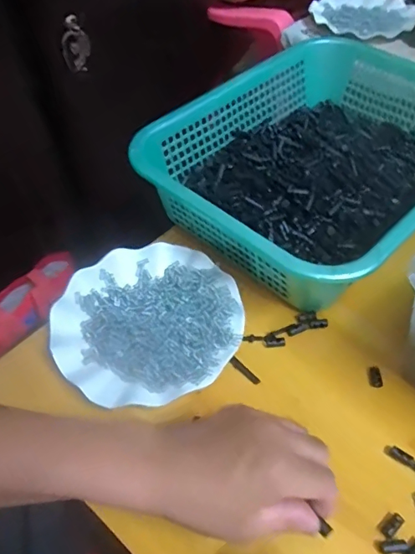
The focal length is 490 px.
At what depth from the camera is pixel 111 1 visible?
757 millimetres

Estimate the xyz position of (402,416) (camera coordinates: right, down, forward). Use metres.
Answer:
(0.172, 0.123, 0.429)

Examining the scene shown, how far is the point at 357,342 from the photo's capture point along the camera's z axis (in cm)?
47.9

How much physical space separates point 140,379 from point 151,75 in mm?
615

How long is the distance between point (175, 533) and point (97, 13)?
713 millimetres

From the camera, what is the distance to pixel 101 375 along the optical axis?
1.460ft

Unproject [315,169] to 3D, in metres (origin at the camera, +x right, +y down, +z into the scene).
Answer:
(0.125, -0.123, 0.561)

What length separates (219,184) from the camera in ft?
1.839

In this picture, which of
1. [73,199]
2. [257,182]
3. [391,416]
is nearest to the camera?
[391,416]

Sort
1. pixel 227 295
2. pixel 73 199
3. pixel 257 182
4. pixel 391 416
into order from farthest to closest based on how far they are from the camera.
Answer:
1. pixel 73 199
2. pixel 257 182
3. pixel 227 295
4. pixel 391 416

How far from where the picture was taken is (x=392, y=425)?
1.393 ft

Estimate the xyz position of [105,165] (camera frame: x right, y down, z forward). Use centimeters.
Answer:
(-19.4, -21.0, 92.8)

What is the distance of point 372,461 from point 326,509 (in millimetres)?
84

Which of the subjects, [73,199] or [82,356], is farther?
[73,199]

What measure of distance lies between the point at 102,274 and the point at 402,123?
45.5 cm

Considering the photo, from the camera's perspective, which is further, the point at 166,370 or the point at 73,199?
the point at 73,199

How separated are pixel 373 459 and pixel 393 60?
0.505m

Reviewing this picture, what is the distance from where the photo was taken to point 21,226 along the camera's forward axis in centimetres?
91.4

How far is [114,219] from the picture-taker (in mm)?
1000

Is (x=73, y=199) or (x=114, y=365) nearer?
(x=114, y=365)

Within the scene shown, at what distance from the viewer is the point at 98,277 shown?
0.515m

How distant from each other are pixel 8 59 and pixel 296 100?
407 millimetres

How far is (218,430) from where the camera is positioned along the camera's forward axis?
33.6cm
